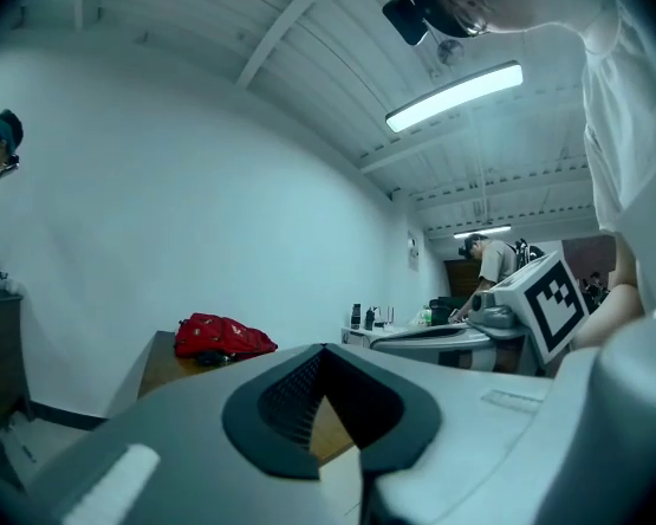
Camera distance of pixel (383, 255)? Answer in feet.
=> 8.0 ft.
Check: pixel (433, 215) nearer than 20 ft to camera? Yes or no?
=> Yes.
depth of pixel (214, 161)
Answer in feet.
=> 3.1 ft.
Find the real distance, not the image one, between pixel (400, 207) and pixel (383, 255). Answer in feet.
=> 3.0 ft.
